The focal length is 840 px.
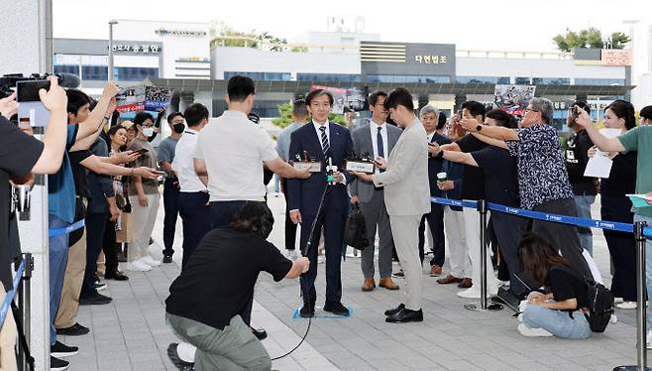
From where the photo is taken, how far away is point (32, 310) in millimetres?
5137

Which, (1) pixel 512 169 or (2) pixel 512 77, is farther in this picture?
(2) pixel 512 77

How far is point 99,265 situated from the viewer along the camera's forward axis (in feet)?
35.2

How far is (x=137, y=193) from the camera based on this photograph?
11.2 meters

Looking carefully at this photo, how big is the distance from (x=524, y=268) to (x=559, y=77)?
72.1 metres

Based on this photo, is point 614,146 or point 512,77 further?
point 512,77

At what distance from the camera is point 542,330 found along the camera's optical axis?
687 cm

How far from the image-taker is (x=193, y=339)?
5152 mm

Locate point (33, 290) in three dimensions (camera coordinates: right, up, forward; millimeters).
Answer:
(-1778, -635, 5121)

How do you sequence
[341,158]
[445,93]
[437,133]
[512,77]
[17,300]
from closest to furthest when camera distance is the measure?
[17,300], [341,158], [437,133], [445,93], [512,77]

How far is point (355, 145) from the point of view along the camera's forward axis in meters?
9.41

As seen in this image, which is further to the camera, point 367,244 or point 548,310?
point 367,244

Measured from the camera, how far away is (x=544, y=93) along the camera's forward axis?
44375 mm

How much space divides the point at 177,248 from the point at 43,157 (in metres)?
10.3

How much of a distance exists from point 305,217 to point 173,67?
6627 centimetres

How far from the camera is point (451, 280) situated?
9.70m

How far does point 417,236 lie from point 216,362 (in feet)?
9.28

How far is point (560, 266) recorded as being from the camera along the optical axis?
22.5 ft

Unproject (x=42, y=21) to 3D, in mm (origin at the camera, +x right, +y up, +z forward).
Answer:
(-1733, 1001, 5148)

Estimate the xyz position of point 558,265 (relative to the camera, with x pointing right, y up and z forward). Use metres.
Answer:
(1.89, -0.65, 6.86)

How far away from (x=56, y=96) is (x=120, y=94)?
7.01m

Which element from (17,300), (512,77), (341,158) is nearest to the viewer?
(17,300)

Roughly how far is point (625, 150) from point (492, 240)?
373 cm
